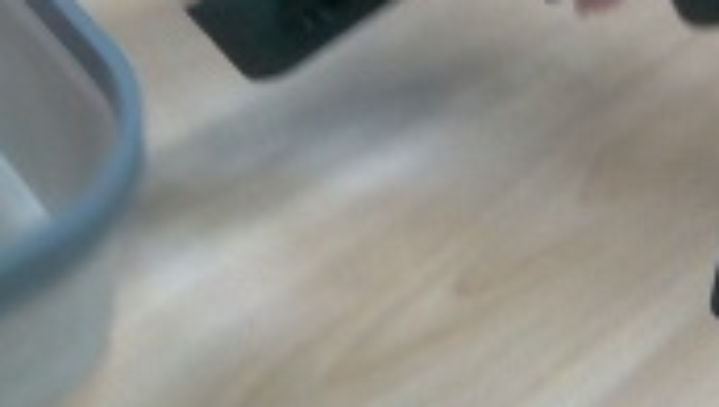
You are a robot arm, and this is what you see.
With point x=60, y=321 as zero, what's the depth of point x=255, y=93 in metres? Format: JSON
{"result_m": 0.105}
Compared with point x=255, y=39, is point x=467, y=375 closer to the camera? Format: JSON
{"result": false}
How far is point x=60, y=197 from where the picture was taken in metres? Format: JSON
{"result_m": 0.244}
Between point x=558, y=97 and point x=27, y=301, what's closest to the camera? Format: JSON
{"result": "point x=27, y=301"}
How far is it from point x=467, y=375 over to point x=255, y=39 in metres? Format: JSON
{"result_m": 0.123}
I'm wondering how far point x=60, y=197 is from point x=27, y=301. (Unit: metres) Format: JSON
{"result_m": 0.064}
Report the point-to-point distance between point x=60, y=321 and point x=255, y=93. (Unit: metres) Format: JSON
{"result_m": 0.128}
